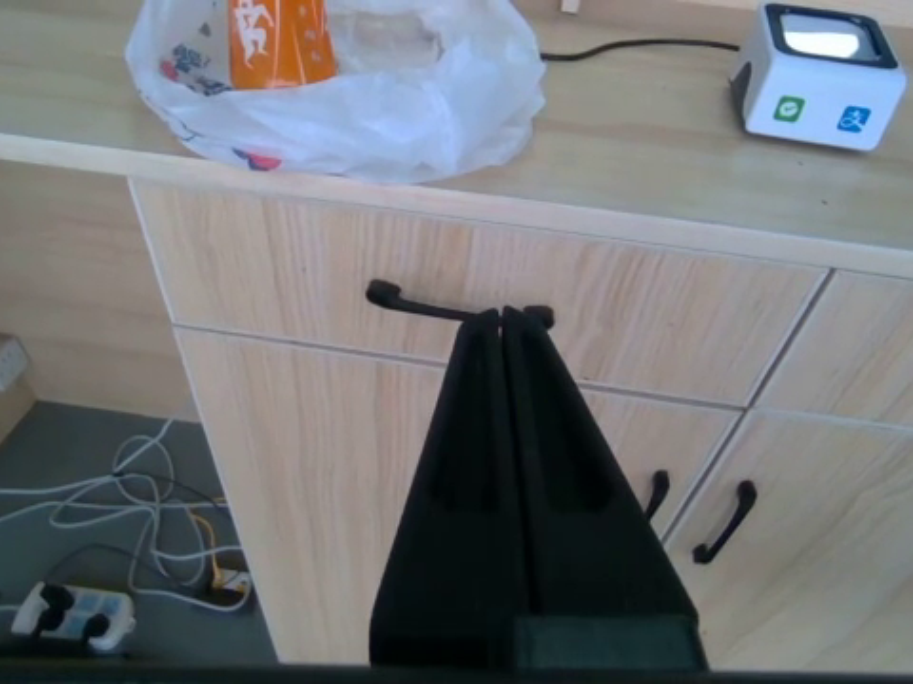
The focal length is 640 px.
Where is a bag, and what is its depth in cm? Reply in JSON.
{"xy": [421, 114], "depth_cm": 31.7}
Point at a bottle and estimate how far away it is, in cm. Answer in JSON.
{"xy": [280, 48], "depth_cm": 38.7}
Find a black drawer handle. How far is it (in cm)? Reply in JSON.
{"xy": [746, 493], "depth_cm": 54.9}
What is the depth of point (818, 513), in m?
0.567
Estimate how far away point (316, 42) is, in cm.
40.1
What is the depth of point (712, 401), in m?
0.485
